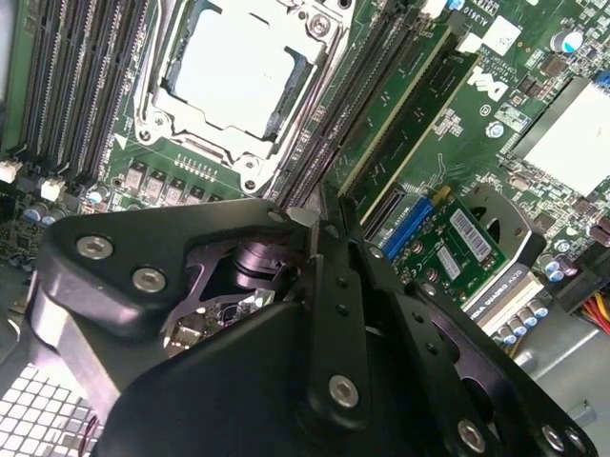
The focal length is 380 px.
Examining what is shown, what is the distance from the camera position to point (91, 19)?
0.156 meters

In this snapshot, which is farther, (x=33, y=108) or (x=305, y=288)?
(x=33, y=108)

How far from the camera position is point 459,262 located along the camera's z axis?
6.21 inches

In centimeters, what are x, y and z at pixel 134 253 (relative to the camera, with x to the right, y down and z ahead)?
(-3.4, 0.6, 7.5)

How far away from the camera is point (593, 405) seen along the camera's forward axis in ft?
0.663

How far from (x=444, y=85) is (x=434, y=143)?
3.9cm

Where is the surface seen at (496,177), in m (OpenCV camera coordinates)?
(0.101, -0.025, 0.196)

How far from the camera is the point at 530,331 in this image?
0.250m

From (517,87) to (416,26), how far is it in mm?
59

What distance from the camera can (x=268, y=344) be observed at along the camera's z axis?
0.075 m

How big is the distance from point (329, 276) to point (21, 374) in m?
0.178

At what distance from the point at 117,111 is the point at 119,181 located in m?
0.037

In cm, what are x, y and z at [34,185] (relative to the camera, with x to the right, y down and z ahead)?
(-12.9, -1.9, 17.9)

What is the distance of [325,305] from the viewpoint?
0.276 ft

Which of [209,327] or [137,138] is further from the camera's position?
[209,327]

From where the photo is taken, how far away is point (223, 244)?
98 mm

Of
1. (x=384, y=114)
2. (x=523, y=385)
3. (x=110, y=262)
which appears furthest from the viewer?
(x=384, y=114)

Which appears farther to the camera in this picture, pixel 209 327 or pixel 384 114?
pixel 209 327

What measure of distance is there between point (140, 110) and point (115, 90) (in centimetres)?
1.3

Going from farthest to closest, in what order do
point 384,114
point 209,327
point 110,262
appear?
point 209,327 → point 384,114 → point 110,262

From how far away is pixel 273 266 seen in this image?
11.5 centimetres

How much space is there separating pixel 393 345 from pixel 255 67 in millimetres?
127

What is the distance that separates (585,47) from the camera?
164 mm
